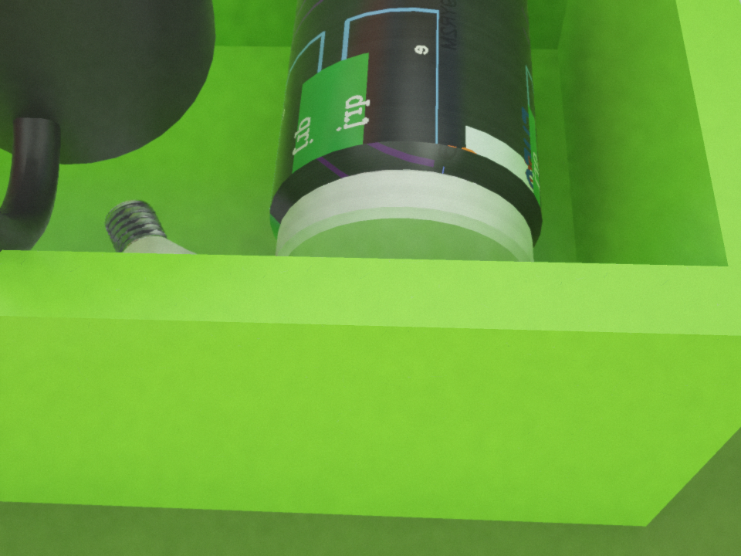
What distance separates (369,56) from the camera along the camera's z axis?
9.07 inches

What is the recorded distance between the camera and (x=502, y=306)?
0.475 feet

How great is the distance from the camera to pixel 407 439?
191mm

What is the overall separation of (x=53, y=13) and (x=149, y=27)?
0.03 meters

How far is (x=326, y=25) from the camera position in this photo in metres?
0.25

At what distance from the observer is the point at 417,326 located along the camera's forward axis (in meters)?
0.14

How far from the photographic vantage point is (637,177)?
0.686 feet

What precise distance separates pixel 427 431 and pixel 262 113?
177mm

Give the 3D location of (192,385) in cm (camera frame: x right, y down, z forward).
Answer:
(-3.6, 2.2, 17.0)

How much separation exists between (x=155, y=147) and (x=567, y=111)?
6.04 inches

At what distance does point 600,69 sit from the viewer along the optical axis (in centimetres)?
25.5

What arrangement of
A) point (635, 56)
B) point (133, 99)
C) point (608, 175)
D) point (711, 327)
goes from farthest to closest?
point (608, 175)
point (635, 56)
point (133, 99)
point (711, 327)

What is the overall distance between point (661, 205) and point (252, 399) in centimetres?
9.9

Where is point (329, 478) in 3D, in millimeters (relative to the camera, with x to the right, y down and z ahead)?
(-11, 52, 218)

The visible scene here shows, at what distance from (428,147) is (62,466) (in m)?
0.12

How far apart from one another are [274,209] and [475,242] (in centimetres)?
6.0

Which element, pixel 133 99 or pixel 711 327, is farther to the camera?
pixel 133 99

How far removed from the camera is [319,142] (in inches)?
8.79

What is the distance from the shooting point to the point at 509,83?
23.9 centimetres

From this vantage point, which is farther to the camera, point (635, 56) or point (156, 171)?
point (156, 171)

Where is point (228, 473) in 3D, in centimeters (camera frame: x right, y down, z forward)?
(-3.7, 5.1, 21.9)

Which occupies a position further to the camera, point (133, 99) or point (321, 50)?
point (321, 50)

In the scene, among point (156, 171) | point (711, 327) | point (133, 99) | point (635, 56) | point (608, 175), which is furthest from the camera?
point (156, 171)
